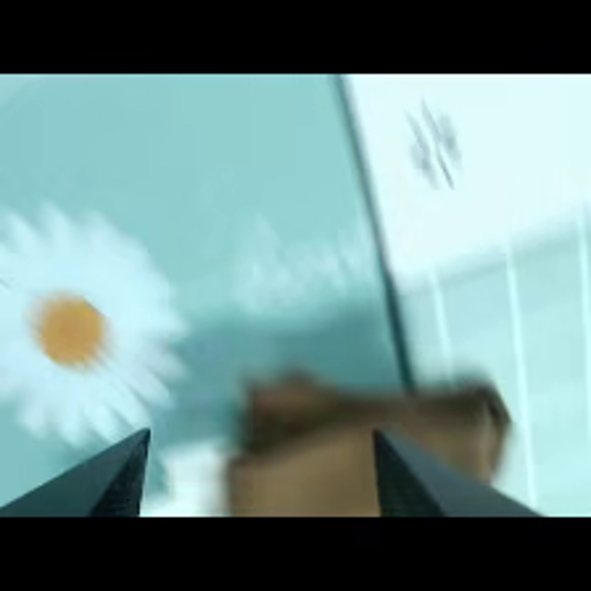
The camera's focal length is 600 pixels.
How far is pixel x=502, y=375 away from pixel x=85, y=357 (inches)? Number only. 10.6
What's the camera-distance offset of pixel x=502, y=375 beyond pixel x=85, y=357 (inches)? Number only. 2.1
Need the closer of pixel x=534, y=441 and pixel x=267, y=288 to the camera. pixel x=267, y=288
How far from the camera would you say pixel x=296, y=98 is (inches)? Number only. 13.1
